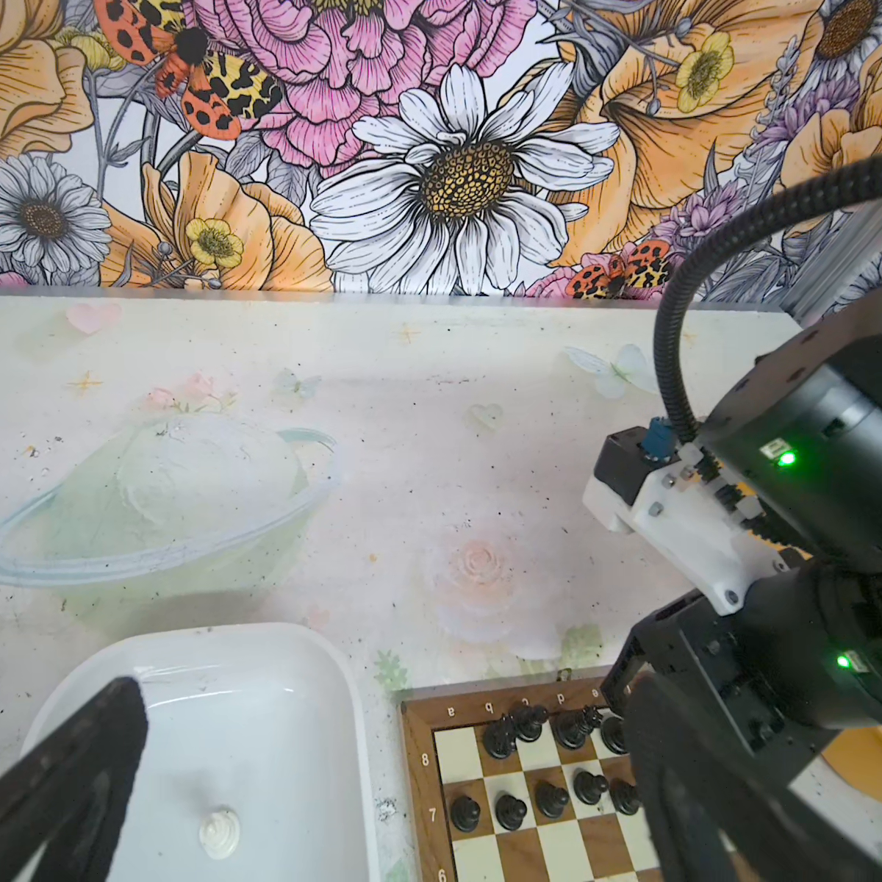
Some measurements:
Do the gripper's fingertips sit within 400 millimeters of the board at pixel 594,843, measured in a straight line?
yes
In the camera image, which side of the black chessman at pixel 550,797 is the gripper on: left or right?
left
